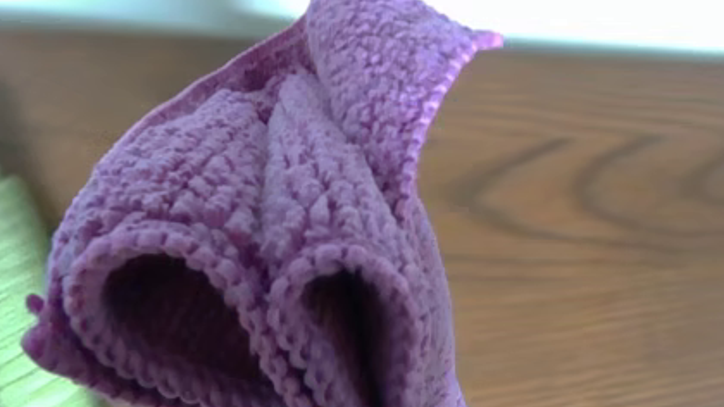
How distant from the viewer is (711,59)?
0.469 meters

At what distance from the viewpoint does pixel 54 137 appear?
28.8cm

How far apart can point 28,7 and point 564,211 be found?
342 mm

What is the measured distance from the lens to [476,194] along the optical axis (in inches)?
14.10

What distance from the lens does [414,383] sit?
7.3 cm

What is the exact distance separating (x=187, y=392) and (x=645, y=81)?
1.482 feet

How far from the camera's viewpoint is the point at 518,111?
1.269ft

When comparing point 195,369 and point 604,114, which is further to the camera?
point 604,114

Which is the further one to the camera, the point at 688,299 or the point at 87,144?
the point at 688,299

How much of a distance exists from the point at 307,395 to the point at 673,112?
0.454 metres

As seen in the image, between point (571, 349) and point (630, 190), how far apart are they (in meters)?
0.129

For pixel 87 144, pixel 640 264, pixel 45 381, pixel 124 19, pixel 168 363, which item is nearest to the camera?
pixel 168 363

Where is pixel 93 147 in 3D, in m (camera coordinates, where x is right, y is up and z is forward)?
(-0.139, 0.029, 0.292)

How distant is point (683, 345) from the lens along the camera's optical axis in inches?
14.87

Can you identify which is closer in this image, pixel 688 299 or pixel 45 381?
pixel 45 381

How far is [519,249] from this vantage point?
357 mm

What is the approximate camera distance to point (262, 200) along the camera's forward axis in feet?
0.252

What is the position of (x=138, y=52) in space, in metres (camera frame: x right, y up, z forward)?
(-0.124, 0.084, 0.314)

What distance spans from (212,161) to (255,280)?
21 millimetres

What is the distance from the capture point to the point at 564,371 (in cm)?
34.4

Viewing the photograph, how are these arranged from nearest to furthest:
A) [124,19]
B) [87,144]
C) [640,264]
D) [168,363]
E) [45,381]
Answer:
[168,363]
[45,381]
[87,144]
[124,19]
[640,264]

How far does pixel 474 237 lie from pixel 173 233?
29.9 centimetres

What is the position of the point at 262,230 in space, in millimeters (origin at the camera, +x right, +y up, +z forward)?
(-13, -3, 72)
